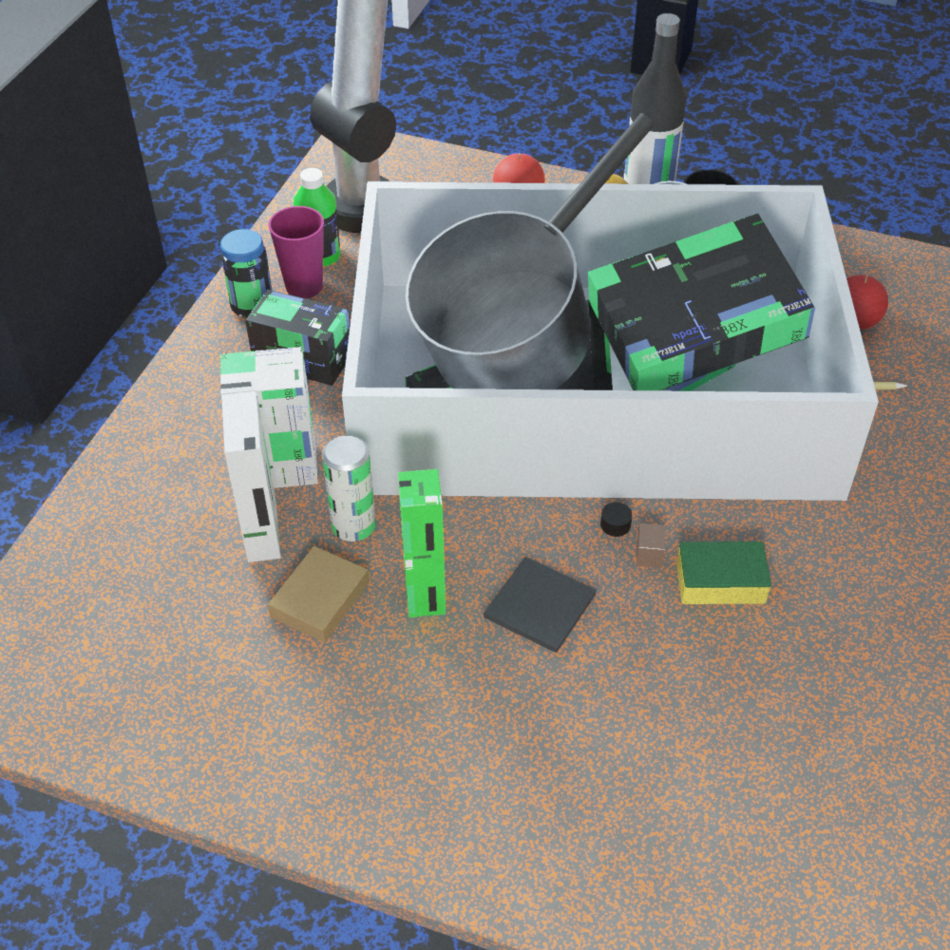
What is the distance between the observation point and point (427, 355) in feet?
5.80

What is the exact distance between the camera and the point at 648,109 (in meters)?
1.83

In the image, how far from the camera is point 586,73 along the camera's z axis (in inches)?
151.96

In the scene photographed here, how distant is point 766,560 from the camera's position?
58.78 inches

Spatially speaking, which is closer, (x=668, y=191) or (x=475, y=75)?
(x=668, y=191)

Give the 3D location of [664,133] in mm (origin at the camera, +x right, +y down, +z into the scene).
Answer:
(267, -481, 1858)

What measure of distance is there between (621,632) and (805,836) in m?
0.29

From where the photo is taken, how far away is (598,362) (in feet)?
5.30

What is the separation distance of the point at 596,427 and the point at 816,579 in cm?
31.0

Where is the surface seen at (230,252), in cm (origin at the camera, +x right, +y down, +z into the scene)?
(-32.2, -29.4, 173.9)

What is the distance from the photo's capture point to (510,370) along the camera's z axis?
1.48 metres

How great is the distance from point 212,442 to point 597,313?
510mm

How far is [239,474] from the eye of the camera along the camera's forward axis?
4.679 feet

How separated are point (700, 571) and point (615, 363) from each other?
0.38 meters

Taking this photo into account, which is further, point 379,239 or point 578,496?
point 379,239

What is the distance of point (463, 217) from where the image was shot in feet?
5.81

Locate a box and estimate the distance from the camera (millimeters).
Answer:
(318, 594), 1478 millimeters
